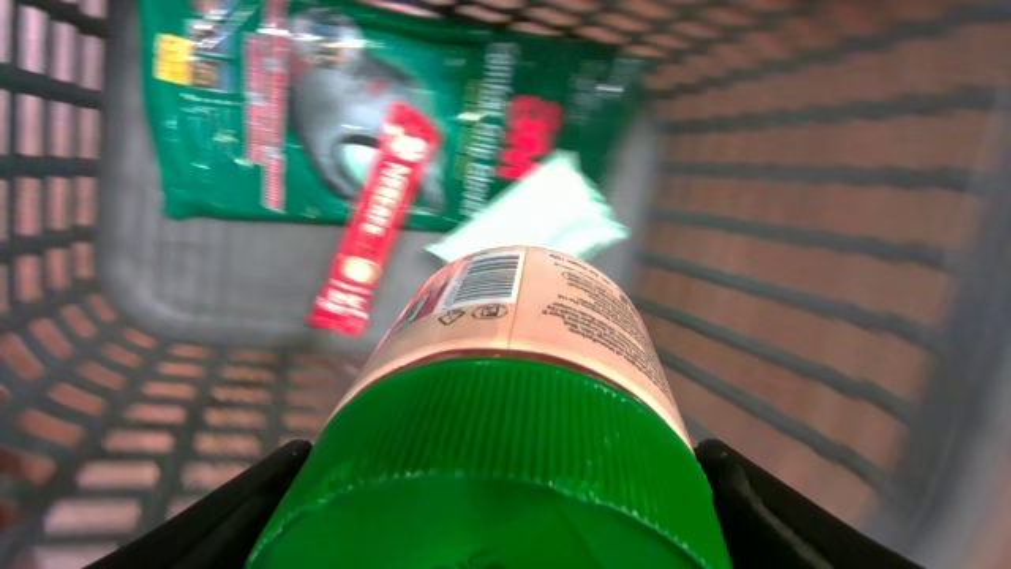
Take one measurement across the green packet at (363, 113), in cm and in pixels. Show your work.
Physical size ≈ 28.8 cm
Edges: (145, 103), (622, 126)
Size in pixels = √((622 − 145)² + (126 − 103)²) = 478 px
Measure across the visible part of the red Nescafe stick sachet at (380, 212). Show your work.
Physical size ≈ 15.2 cm
Edges: (334, 331), (419, 113)
Size in pixels = √((419 − 334)² + (331 − 113)²) = 234 px
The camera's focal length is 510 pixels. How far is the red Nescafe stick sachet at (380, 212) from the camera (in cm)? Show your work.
Distance = focal length × physical size / size in pixels = 510 × 15.2 / 234 = 33.1 cm
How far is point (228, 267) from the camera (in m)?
0.32
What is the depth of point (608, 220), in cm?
36.9
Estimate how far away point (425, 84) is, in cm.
30.3
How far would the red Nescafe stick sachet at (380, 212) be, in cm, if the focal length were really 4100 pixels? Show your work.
Distance = focal length × physical size / size in pixels = 4100 × 15.2 / 234 = 266.3 cm
